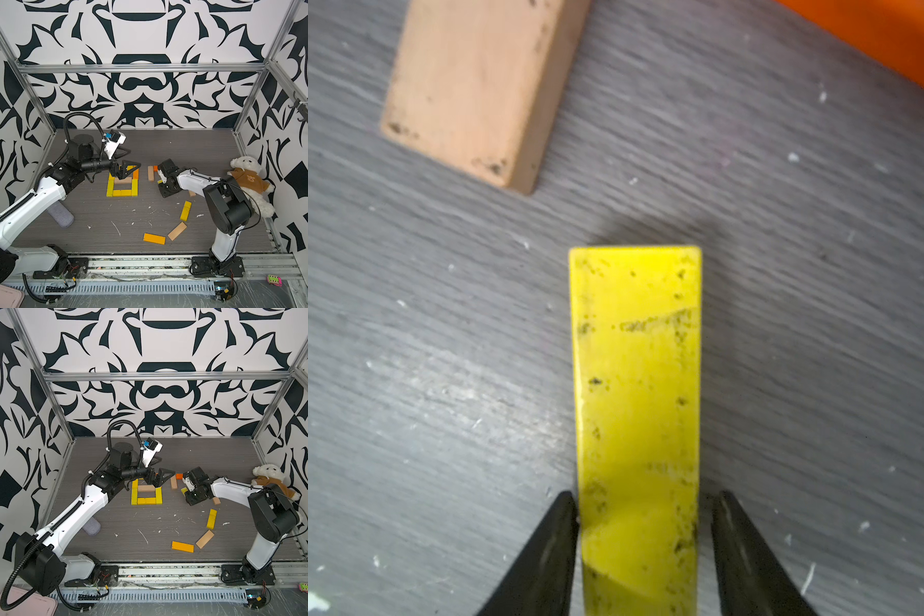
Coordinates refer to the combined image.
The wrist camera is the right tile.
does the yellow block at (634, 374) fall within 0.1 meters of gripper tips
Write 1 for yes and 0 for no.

1

